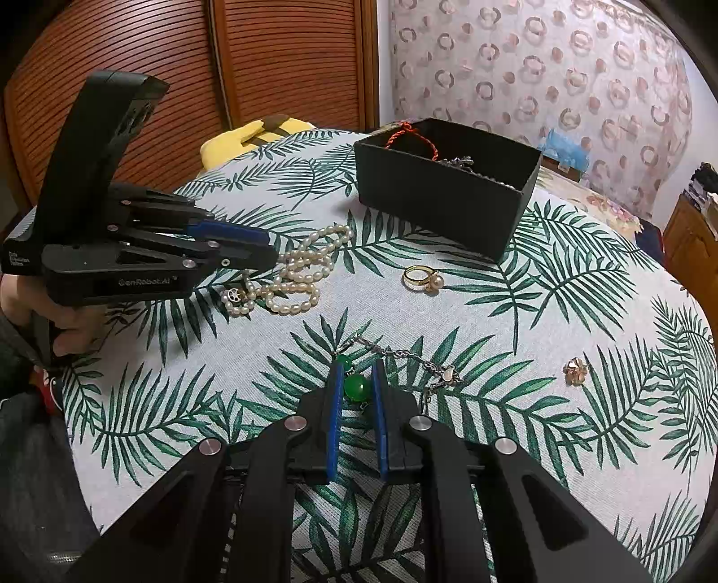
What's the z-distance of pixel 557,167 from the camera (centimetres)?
Maybe 125.1 cm.

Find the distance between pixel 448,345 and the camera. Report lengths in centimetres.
Around 13.9 cm.

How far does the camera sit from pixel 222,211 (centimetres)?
The depth is 24.7 cm.

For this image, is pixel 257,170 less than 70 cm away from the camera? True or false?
True.

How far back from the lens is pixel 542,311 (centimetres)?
Close to 14.7 cm.

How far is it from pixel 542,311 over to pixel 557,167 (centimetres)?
Just about 181.3 cm.

